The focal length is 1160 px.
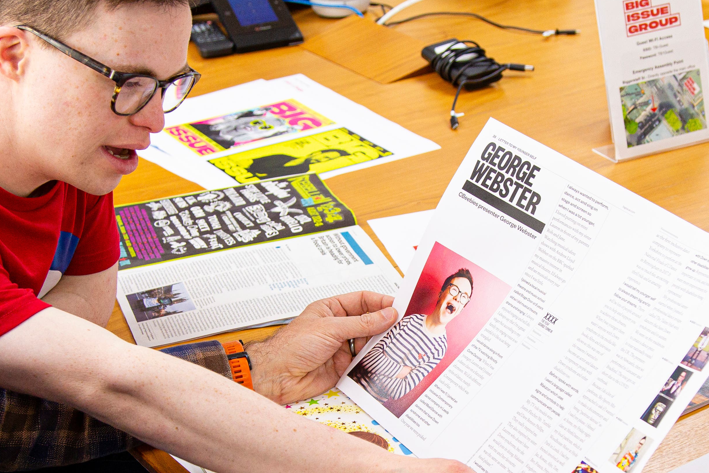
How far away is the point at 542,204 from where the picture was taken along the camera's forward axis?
120 cm

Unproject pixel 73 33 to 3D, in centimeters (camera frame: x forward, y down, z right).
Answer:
(137, -23, -32)

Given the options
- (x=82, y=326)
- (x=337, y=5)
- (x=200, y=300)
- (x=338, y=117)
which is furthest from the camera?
(x=337, y=5)

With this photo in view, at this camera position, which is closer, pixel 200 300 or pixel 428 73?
pixel 200 300

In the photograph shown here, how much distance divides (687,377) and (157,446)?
55 cm

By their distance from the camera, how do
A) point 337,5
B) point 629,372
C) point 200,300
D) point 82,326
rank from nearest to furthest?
point 629,372 < point 82,326 < point 200,300 < point 337,5

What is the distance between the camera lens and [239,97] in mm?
2142

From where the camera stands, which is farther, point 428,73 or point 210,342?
point 428,73

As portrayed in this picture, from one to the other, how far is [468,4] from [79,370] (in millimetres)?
1536

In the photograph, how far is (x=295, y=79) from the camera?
7.23 feet

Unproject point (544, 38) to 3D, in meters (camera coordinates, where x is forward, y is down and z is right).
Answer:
(2.27, -0.38, 0.37)

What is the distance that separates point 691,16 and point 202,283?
0.80m

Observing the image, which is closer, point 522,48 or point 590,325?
point 590,325

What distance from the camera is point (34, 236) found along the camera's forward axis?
1.45 metres

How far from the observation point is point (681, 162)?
1698 millimetres

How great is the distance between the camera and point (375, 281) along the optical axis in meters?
1.45

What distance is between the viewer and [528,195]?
3.99ft

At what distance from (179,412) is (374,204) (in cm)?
60

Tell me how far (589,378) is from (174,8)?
27.4 inches

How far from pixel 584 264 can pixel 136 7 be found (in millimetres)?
608

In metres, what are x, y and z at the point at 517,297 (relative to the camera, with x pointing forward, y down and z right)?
(1.18, 0.06, 0.17)

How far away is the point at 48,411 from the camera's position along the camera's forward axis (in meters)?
1.28

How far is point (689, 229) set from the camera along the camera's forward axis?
1.05 meters
